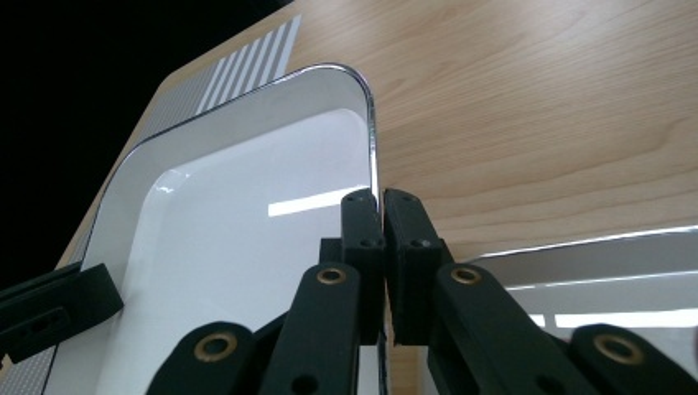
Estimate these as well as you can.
How far is the spot at pixel (637, 155) from where the picture was taken (mm)? Leave out the unit. 156
farther from camera: the spot at pixel (460, 76) than the spot at pixel (567, 46)? Yes
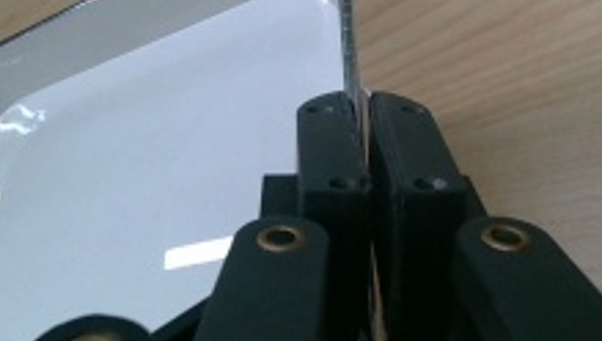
How far is the spot at pixel (147, 248) from where the picture was taken (mm)? Leave out the unit. 171
farther from camera: the spot at pixel (15, 199) than the spot at pixel (595, 254)? Yes
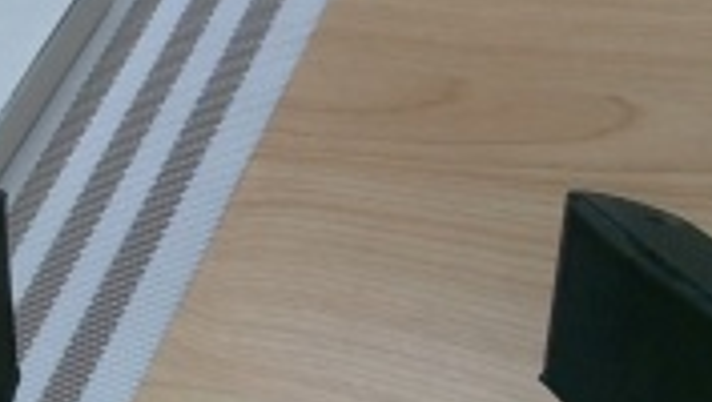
How far is the spot at pixel (681, 26) from where the picture was taken (mm)? Leave out the unit. 224
